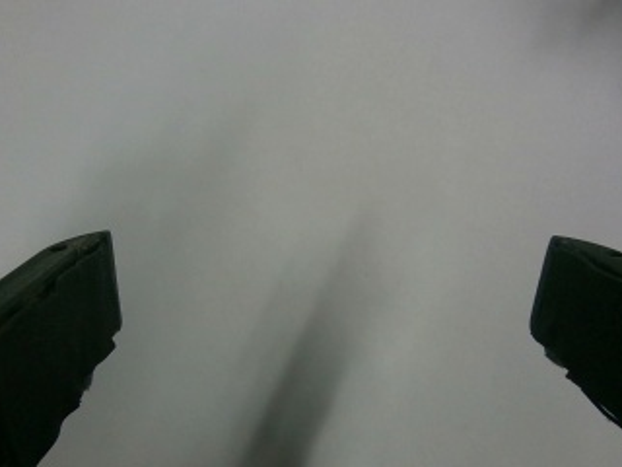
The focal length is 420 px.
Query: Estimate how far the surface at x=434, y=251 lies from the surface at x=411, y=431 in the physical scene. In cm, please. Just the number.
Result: 7.2
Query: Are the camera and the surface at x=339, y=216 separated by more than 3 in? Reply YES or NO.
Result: YES.
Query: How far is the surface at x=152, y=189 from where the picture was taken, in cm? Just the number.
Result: 17.3
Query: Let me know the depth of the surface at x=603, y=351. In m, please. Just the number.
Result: 0.076
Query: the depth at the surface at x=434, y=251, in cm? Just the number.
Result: 18.4
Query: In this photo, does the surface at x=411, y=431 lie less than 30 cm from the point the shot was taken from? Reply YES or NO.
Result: YES.
